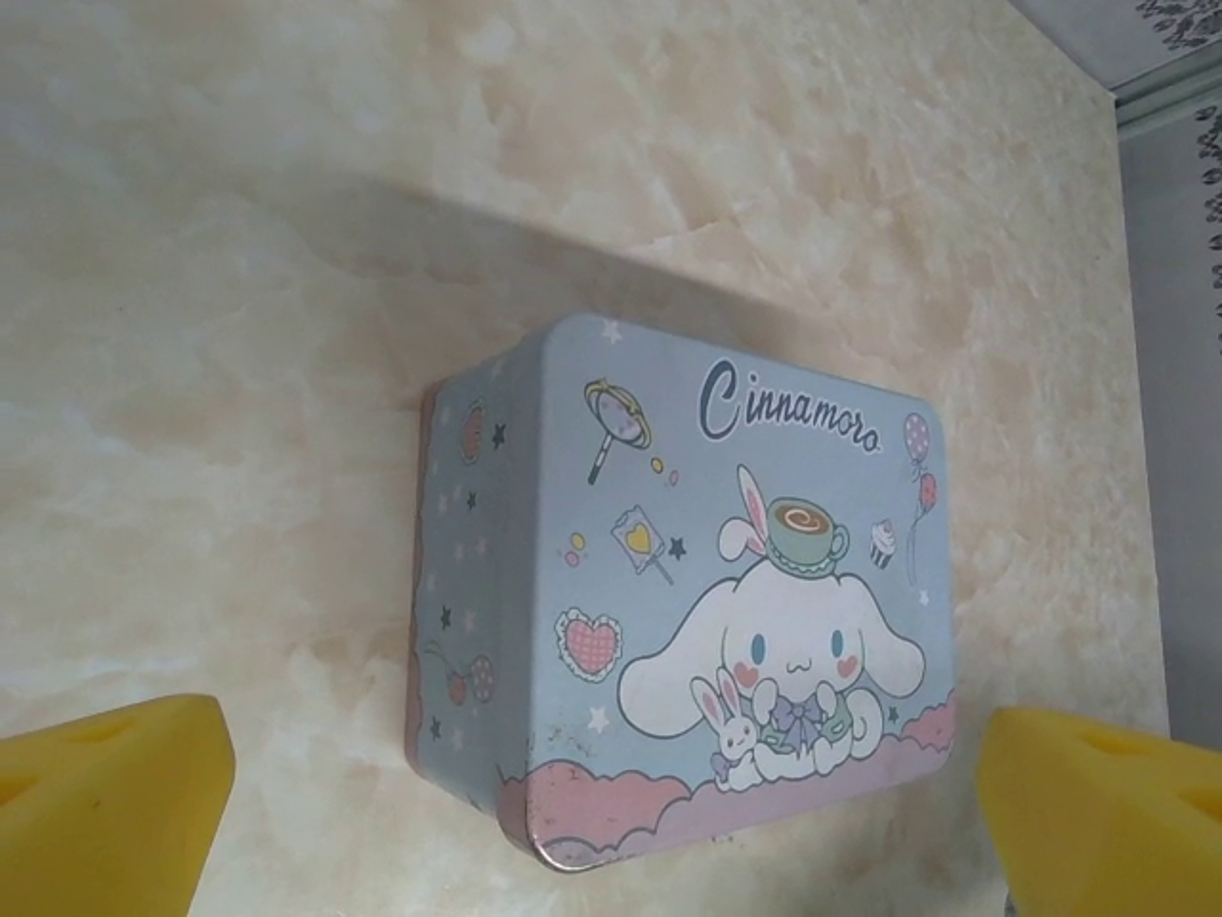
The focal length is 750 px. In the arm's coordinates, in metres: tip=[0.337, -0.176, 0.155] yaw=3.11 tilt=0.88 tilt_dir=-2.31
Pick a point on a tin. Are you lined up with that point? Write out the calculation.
Tin: at (688, 612)
Spot straight below the gripper: (281, 657)
Gap right in the image ≈ 0.077 m
Gap up in the image ≈ 0.013 m
Image right, in the arm's axes = (cos(yaw), sin(yaw)) = (cos(3.11), sin(3.11)) = (-1.000, 0.032)
Image up, in the arm's axes = (-sin(yaw), cos(yaw)) = (-0.032, -1.000)
Move = gap right × image right + gap up × image up = 0.077 × (-1.000, 0.032) + 0.013 × (-0.032, -1.000) = (-0.077, -0.011) m
Goal = tip + move = (0.337, -0.176) + (-0.077, -0.011) = (0.260, -0.187) m
Distance to move = √((-0.077)² + (-0.011)²) = 0.078 m
Lined up (within 0.02 m)? 0.078 ≥ 0.02, so no
